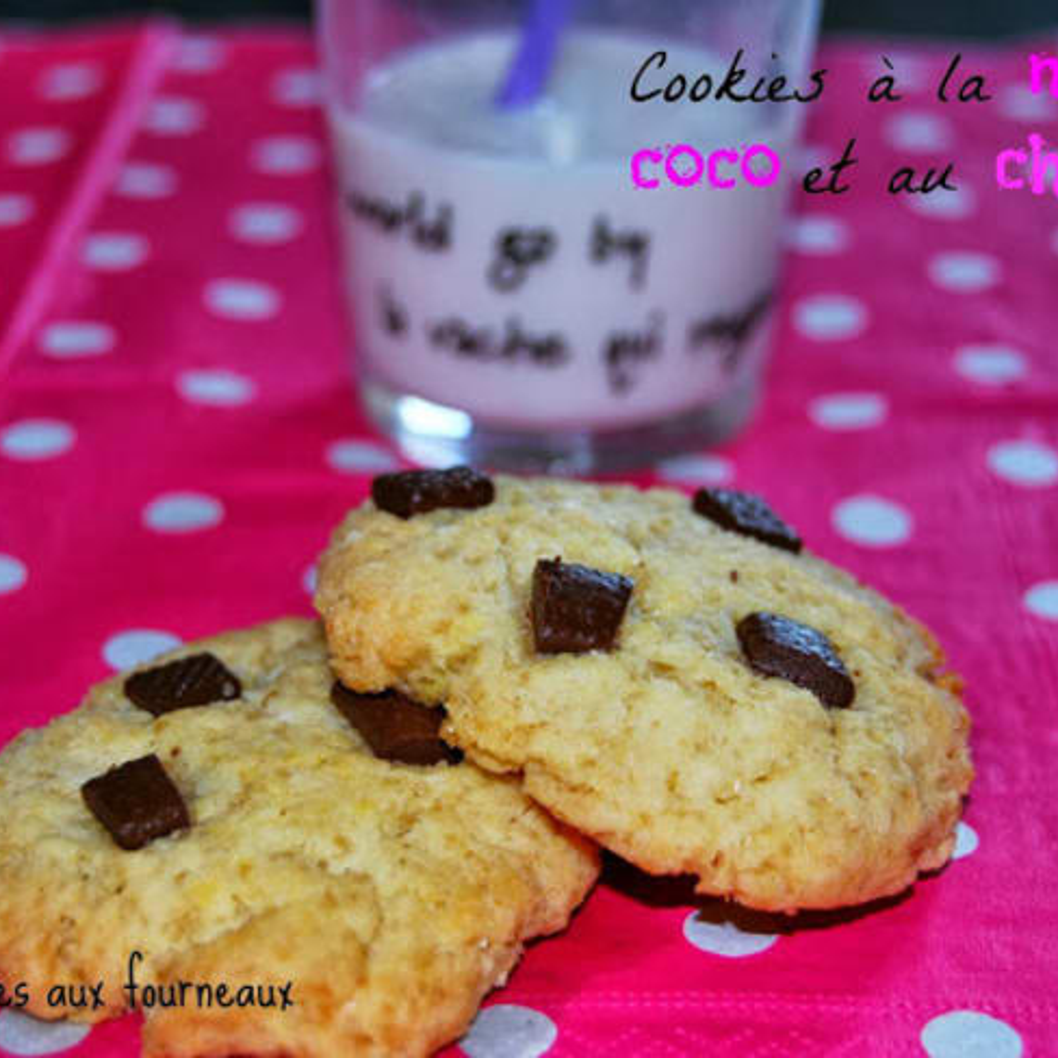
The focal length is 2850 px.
How far would I have to move to get from the golden brown cookie crust located at x=662, y=692 to point x=172, y=491 in a straight line? Report lengths in millimetres.
125
How far would I have to move to get from point x=85, y=861 to the chocolate chunk located at x=395, y=725 in a straight line? Report lengths in millimetres.
38
How far would I have to move to get from point x=757, y=157 to point x=360, y=81 in a straight line? Report lengths in millimetres.
62
Quick one: point x=757, y=157 or the golden brown cookie crust located at x=662, y=692, which is farther out from the camera?
point x=757, y=157
Which one is closer up, point x=360, y=81 or the chocolate chunk located at x=395, y=725?
chocolate chunk located at x=395, y=725
